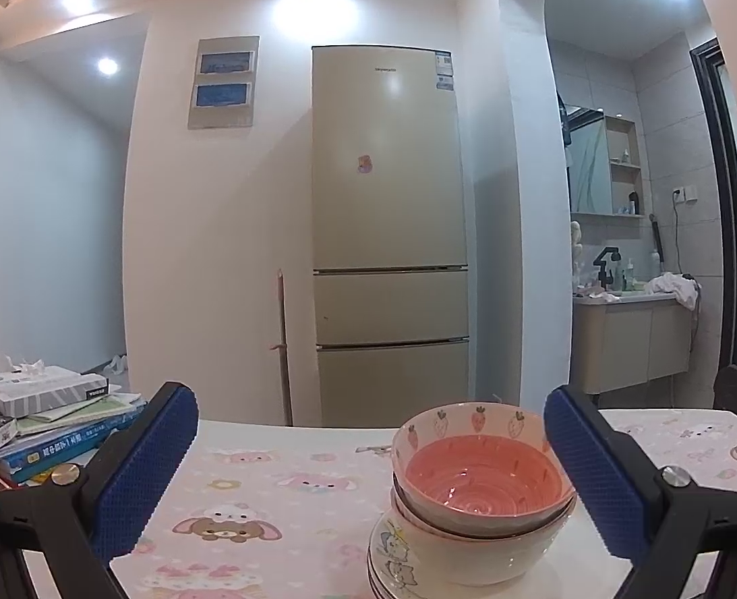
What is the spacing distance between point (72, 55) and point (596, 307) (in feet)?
10.963

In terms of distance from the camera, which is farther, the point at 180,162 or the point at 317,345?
the point at 180,162

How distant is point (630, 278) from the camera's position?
6.494 feet

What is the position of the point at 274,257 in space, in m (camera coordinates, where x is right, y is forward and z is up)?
(-0.418, 1.793, 0.183)

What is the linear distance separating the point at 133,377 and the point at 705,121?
3.249 m

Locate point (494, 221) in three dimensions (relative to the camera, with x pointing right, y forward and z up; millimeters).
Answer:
(552, 1727, 334)

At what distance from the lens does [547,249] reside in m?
1.504

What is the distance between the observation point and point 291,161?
178.3 centimetres

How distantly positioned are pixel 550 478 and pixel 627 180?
2396 mm

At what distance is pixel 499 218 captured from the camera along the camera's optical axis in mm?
1679

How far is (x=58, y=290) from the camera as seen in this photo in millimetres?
2638

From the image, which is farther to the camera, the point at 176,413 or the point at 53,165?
the point at 53,165

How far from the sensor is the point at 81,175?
2867 millimetres

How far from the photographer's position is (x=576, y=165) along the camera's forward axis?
1.991m

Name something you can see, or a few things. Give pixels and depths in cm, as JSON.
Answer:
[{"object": "tissue box", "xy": [52, 394], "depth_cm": 42.5}, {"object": "beige fridge", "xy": [390, 233], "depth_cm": 134.7}, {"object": "pink-lined strawberry bowl", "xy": [481, 479], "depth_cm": 27.0}, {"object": "pink cartoon cloth", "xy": [247, 489], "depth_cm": 40.2}, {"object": "white bowl", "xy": [477, 550], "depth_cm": 18.7}]

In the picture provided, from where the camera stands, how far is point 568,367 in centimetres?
154.9

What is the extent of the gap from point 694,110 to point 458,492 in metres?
2.483

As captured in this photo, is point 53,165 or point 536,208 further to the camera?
point 53,165
